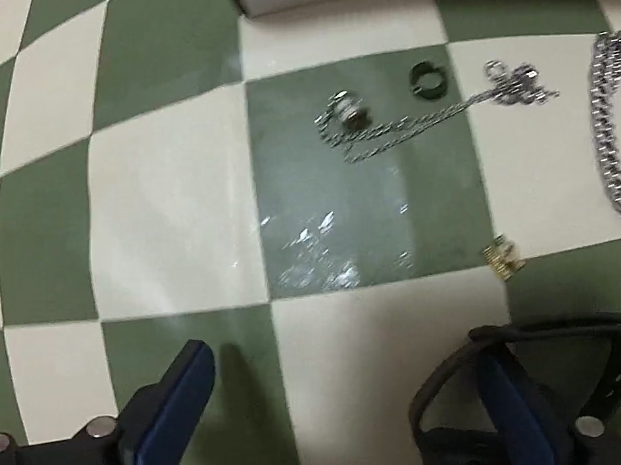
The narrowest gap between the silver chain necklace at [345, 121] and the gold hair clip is 4 cm.
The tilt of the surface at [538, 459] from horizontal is 84°.
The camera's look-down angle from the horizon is 77°.
